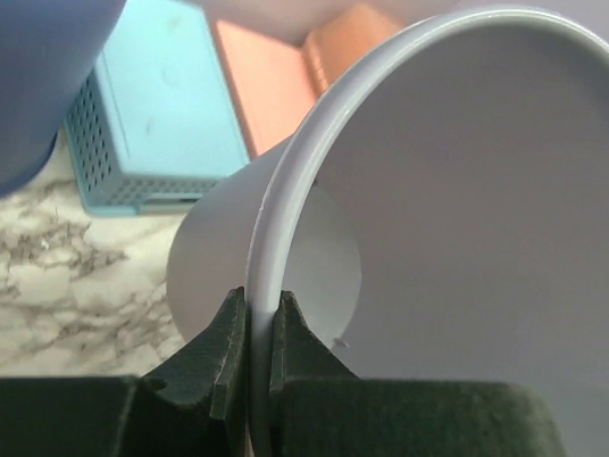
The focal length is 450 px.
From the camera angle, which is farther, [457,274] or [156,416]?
[457,274]

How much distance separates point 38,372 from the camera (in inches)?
15.79

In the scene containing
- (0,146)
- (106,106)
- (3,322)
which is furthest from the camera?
(106,106)

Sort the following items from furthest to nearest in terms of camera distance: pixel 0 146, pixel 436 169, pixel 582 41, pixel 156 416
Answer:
pixel 0 146 → pixel 436 169 → pixel 582 41 → pixel 156 416

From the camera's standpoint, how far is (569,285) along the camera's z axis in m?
0.257

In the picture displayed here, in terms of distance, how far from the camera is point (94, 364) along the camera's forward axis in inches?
17.37

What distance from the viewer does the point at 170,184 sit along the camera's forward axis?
0.514m

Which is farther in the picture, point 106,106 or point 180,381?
point 106,106

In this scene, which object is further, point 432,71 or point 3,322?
point 3,322

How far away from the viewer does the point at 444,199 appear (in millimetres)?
263

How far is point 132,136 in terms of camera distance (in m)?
0.471

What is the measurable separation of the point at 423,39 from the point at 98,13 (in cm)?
23.4

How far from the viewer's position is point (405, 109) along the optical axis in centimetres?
21.8

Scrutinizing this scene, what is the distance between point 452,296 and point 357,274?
0.195ft

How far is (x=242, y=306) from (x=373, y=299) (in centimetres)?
17.6

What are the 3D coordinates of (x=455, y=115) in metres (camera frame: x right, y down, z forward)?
(0.073, -0.055, 0.220)

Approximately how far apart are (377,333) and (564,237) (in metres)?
0.120

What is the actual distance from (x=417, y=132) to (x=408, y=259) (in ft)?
0.278

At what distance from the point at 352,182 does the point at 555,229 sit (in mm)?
116

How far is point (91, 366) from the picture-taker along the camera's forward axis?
0.438 m

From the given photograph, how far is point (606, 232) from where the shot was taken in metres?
0.246

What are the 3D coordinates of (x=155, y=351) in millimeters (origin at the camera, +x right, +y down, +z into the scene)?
(-170, 140, 493)

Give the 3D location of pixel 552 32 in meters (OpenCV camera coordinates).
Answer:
(0.094, -0.074, 0.173)
